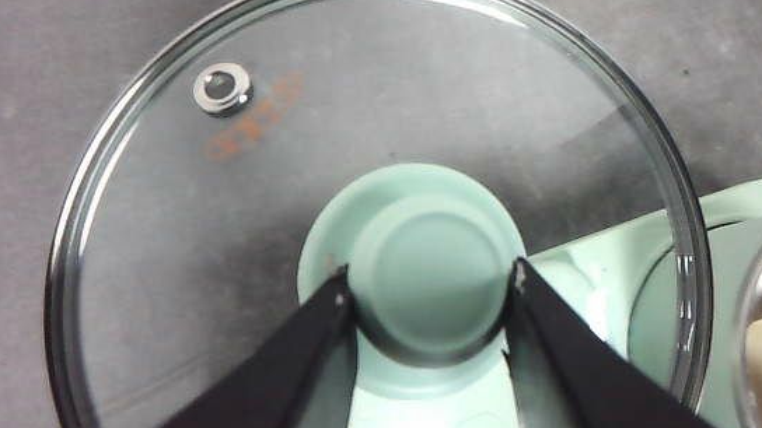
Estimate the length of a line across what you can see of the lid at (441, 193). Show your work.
Physical size ≈ 15.1 cm
Edges: (58, 227), (686, 172)
Size in the image = √((686 − 58)² + (227 − 172)²) = 630 px
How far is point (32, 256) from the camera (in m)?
0.352
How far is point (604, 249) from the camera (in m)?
0.359
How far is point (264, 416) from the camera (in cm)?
7.5
